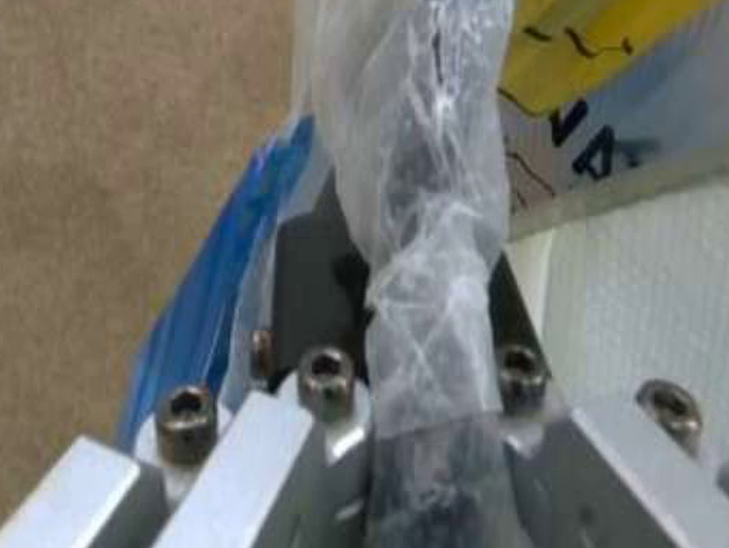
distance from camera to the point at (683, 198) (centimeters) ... 20.8
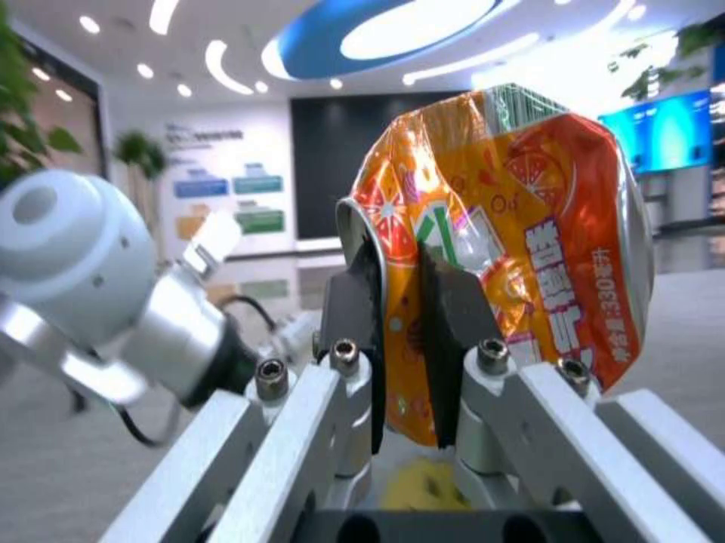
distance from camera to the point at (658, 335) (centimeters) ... 170.5
